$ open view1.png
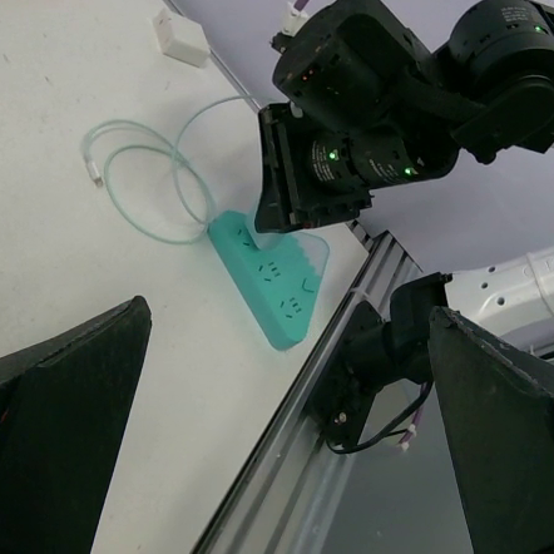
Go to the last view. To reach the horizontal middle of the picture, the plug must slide right.
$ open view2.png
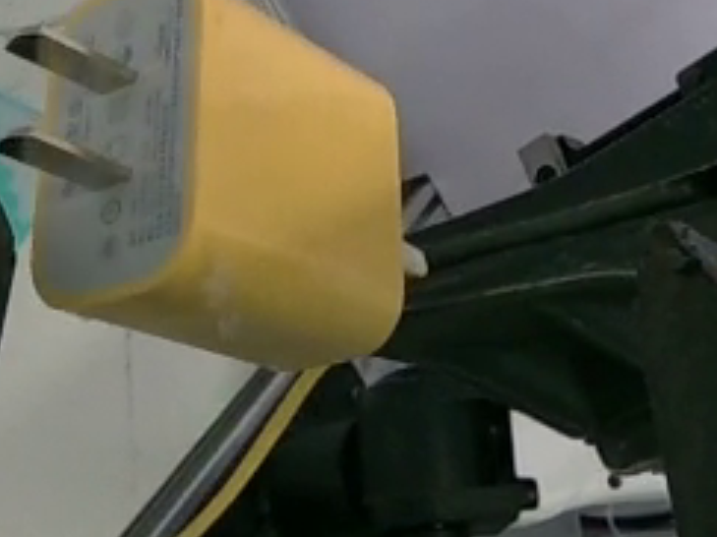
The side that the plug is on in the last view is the left.
